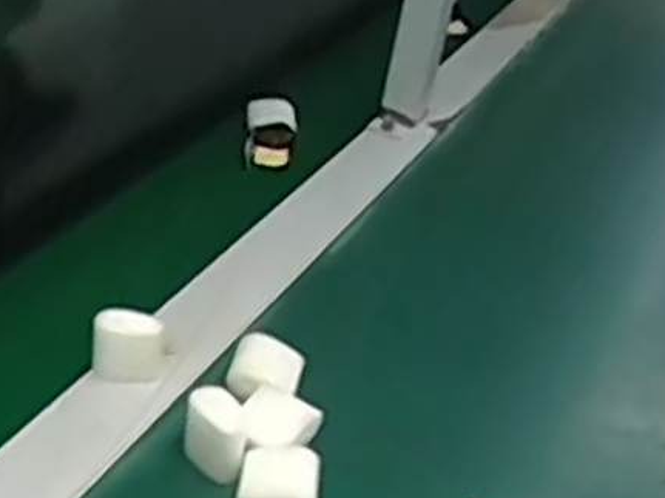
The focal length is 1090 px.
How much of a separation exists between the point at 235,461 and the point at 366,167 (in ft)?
1.479

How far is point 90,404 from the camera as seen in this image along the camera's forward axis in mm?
574

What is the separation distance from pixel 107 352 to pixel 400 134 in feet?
1.436

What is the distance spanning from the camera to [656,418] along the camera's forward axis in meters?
1.226

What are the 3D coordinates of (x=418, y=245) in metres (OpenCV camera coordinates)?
(0.079, -0.003, 1.021)

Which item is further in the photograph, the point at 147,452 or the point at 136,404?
the point at 136,404

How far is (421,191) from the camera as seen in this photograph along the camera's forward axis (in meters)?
0.992

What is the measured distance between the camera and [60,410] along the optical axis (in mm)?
557

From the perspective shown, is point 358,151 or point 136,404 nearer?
point 136,404

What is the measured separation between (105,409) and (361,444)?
512mm

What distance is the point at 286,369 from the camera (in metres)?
0.598

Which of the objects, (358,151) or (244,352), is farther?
(358,151)

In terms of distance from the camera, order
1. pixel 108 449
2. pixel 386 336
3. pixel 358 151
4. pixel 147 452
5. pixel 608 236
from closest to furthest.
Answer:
pixel 147 452
pixel 108 449
pixel 358 151
pixel 386 336
pixel 608 236

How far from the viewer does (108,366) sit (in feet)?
1.906

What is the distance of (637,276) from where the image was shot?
149.7 centimetres

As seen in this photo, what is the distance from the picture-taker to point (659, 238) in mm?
1455

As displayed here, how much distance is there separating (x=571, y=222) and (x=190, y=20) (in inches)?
21.37

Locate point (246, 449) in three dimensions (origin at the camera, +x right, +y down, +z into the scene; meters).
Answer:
(-0.043, 0.100, 0.542)

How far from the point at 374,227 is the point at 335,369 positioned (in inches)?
5.72

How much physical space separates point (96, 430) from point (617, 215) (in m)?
0.965

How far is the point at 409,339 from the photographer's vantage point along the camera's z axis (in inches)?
41.41

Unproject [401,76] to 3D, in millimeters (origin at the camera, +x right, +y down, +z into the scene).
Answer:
(60, -150, 966)

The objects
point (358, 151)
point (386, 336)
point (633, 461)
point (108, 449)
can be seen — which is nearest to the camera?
point (108, 449)
